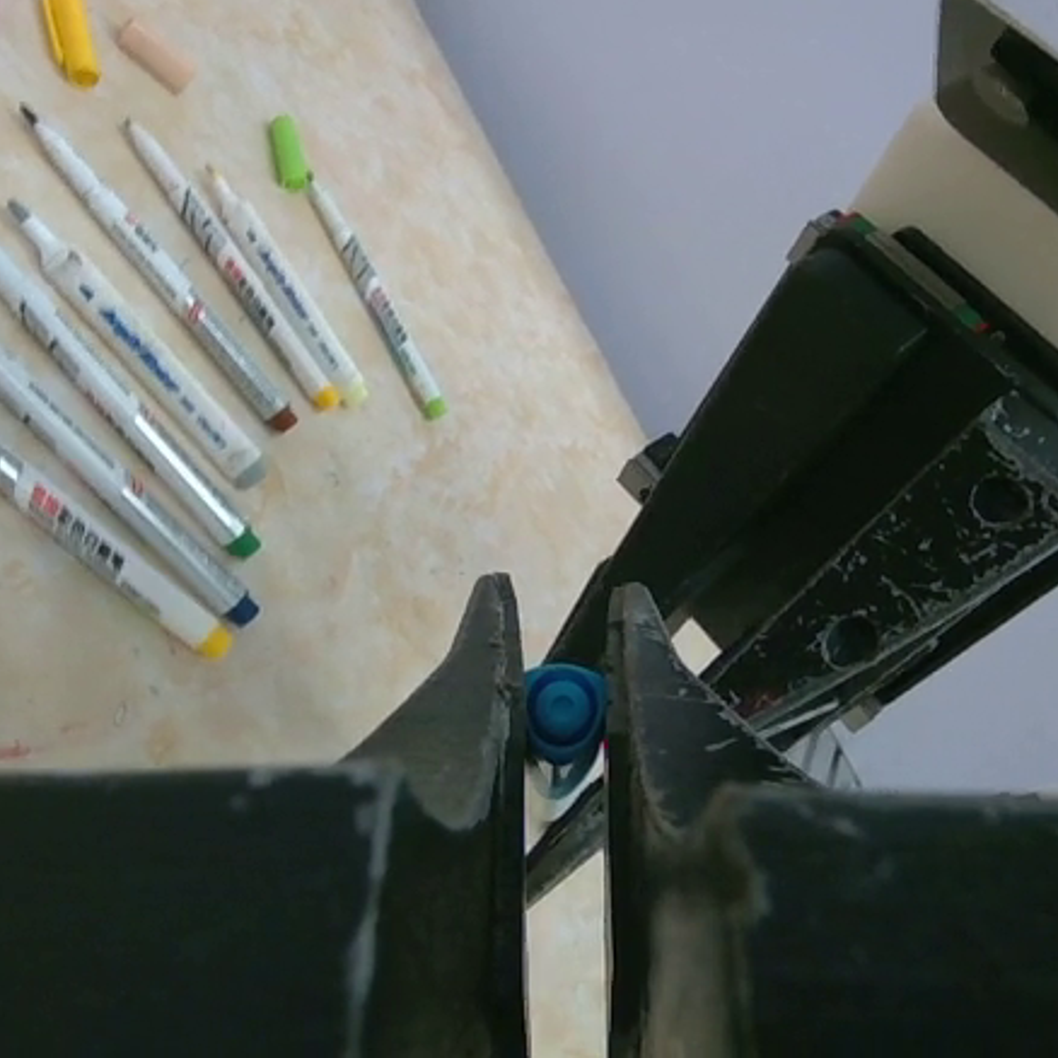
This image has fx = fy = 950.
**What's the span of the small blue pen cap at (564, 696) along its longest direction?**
Roughly 1.1 centimeters at its longest.

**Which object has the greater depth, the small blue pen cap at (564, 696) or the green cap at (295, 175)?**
Farther: the green cap

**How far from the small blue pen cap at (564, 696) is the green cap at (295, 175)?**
Straight line: 39.4 centimeters.

